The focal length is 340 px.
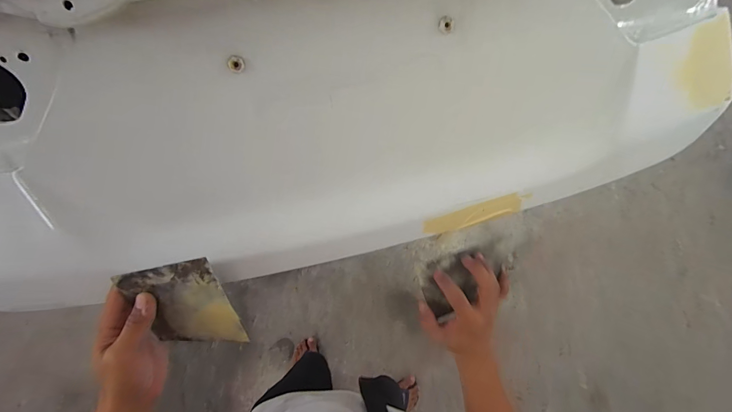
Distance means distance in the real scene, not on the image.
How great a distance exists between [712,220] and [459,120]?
2099mm

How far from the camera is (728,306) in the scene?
1.569 meters

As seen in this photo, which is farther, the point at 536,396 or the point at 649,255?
the point at 649,255

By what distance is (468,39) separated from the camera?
350 mm

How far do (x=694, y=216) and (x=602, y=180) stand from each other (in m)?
1.855

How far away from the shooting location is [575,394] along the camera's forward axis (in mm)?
1432

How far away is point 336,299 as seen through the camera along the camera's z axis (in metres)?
1.518

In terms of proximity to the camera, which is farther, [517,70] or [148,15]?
[517,70]

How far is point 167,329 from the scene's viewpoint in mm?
392

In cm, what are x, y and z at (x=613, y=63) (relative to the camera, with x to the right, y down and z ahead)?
(28.3, -16.2, 39.0)

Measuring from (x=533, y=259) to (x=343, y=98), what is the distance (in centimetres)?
149.4

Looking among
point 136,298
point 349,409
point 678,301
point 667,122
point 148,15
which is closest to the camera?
point 148,15

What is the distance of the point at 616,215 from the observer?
1.624 metres

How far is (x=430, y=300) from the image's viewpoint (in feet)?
1.585

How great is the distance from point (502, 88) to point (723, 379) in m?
1.962

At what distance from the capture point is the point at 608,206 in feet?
5.335

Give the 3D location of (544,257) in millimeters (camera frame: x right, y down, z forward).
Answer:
(812, 232, 1560)

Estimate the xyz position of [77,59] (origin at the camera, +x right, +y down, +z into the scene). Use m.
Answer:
(-0.268, -0.137, 0.314)

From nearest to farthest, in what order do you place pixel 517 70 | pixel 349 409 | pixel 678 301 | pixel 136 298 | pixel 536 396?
pixel 136 298, pixel 517 70, pixel 349 409, pixel 536 396, pixel 678 301

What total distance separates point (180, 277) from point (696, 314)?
82.89 inches

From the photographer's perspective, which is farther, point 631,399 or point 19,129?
point 631,399

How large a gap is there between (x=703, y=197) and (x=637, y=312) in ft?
2.392

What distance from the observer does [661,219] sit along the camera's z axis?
5.478 ft
